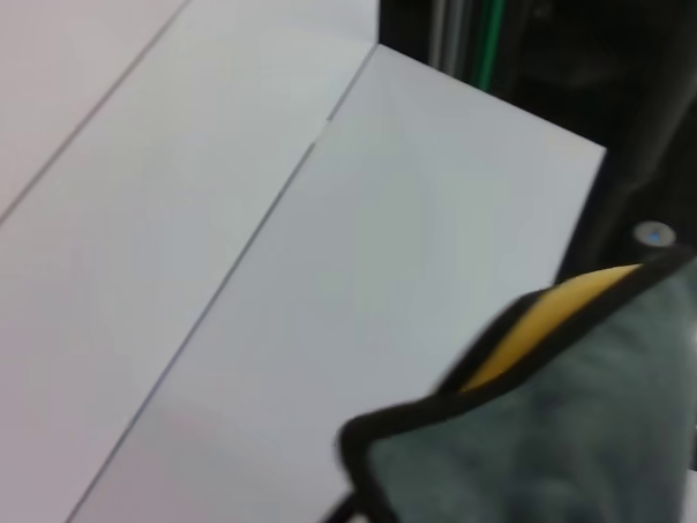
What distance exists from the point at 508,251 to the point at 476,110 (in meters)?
0.237

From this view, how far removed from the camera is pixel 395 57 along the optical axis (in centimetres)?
107.2

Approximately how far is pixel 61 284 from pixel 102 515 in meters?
0.312

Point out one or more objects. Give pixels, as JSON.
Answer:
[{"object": "yellow strip", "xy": [551, 320]}]

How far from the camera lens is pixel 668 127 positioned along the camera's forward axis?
2643 millimetres

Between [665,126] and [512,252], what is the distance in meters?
1.993

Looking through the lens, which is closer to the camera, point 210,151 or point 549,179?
point 210,151

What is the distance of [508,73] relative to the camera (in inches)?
103.76

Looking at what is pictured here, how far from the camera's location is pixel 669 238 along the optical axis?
3590 millimetres

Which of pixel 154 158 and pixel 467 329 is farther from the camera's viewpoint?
pixel 467 329

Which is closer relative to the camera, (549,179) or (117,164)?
(117,164)

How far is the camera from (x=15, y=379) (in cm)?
56.8

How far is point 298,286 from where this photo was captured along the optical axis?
2.911ft

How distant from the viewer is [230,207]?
0.808 m

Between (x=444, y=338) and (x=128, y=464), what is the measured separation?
40.0cm

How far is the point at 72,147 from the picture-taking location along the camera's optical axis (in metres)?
0.526

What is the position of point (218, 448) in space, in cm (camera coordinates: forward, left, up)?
(80.2, 14.8, -21.3)

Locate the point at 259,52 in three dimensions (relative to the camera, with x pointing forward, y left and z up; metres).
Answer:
(0.739, 0.093, 0.219)
